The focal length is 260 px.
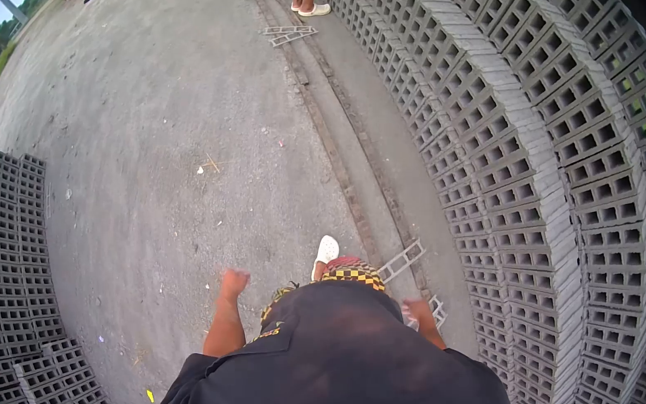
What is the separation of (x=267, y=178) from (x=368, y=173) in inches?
23.01

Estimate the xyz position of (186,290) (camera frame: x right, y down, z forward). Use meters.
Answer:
(-0.822, 0.519, 1.302)

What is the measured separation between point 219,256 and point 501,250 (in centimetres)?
151.3

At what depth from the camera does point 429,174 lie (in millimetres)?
1466

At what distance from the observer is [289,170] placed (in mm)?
1467

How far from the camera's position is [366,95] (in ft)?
5.242

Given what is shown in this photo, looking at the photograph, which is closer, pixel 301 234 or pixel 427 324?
pixel 427 324

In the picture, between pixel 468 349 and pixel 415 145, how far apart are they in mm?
1375

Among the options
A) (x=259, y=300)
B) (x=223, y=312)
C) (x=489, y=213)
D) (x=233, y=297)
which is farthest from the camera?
(x=259, y=300)

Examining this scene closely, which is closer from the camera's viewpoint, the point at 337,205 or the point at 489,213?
the point at 489,213

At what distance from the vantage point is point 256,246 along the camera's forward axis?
1369mm

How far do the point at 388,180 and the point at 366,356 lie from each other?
132.5cm

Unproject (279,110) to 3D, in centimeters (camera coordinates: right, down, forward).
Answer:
(-26.7, -58.5, 152.8)

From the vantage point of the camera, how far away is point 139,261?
132.7 cm

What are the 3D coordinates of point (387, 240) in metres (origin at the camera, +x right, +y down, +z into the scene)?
(0.363, 0.211, 1.388)

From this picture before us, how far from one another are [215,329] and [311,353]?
0.335 meters

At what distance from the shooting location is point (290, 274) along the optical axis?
52.51 inches

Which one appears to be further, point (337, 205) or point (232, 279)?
point (337, 205)

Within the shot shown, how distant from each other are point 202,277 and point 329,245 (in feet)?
2.525

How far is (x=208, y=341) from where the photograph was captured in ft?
1.327

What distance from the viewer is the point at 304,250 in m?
1.369

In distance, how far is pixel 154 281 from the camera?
129.3cm

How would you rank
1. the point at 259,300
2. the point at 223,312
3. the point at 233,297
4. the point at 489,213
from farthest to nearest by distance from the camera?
the point at 259,300, the point at 489,213, the point at 233,297, the point at 223,312
